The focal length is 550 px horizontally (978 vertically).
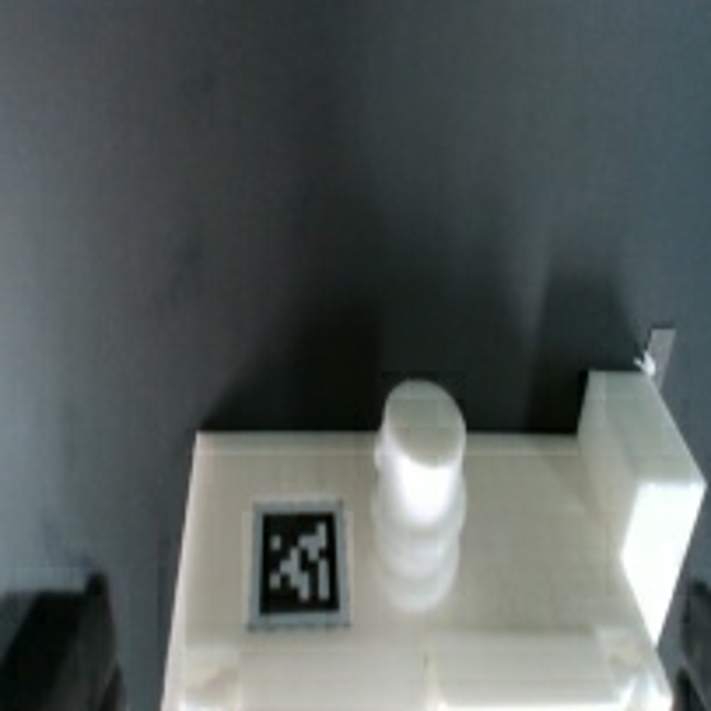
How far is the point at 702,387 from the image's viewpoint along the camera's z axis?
183mm

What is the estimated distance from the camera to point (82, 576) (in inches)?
7.10

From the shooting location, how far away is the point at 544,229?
0.516 feet

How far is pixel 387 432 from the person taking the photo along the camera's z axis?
0.448ft

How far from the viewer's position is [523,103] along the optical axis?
0.145 m

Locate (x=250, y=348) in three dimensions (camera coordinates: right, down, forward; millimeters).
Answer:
(-30, -1, 160)

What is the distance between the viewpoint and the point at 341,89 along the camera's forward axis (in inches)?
5.45

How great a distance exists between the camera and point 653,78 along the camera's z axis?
14.6cm

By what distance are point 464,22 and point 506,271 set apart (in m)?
0.044

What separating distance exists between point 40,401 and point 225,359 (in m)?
0.052

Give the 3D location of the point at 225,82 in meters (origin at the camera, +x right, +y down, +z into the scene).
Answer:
(-0.032, -0.038, 0.135)

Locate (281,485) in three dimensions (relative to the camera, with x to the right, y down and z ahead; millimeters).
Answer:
(-21, 21, 159)

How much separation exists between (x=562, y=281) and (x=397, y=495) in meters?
0.066

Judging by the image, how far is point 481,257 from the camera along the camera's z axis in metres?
0.158

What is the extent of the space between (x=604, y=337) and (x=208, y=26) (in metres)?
0.126

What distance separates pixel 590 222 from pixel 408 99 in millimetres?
58

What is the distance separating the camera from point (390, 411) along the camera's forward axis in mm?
138

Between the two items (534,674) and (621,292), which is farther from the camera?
(621,292)

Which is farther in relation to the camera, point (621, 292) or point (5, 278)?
point (621, 292)

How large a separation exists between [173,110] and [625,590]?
0.139 metres
